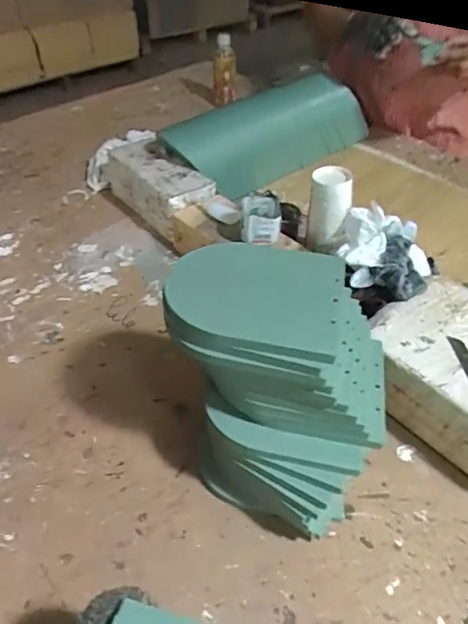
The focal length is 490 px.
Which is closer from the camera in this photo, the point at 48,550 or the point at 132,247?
the point at 48,550

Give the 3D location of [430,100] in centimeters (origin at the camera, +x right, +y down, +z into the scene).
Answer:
(43.5, -46.8, 109.6)

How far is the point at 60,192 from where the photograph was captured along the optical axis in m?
1.050

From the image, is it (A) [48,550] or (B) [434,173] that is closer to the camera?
(A) [48,550]

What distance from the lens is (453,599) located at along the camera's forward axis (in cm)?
50.6

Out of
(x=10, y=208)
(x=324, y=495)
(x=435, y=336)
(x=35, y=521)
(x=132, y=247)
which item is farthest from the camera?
(x=10, y=208)

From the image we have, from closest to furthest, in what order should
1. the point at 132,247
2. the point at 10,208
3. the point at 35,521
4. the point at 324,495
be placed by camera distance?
the point at 324,495 < the point at 35,521 < the point at 132,247 < the point at 10,208

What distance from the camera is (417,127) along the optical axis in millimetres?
1166

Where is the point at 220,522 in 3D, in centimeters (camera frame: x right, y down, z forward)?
(-1.5, 23.6, 55.4)

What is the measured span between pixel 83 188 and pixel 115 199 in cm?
9.1

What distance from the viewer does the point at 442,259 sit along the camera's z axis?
0.886 meters

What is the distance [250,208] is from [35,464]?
48.7 centimetres

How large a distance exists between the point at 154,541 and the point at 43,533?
0.396 feet

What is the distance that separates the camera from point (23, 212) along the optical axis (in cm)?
101.5

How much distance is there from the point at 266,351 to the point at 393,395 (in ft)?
0.861

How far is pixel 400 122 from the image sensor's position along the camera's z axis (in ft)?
3.792

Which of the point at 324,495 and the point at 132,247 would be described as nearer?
the point at 324,495

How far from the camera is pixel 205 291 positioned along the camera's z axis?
1.834 feet

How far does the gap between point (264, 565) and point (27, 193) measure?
896 mm

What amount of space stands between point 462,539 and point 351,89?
903 millimetres

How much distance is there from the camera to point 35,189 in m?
1.076

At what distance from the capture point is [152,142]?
960mm

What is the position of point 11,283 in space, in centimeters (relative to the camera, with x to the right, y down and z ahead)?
(-37.7, -4.8, 83.8)
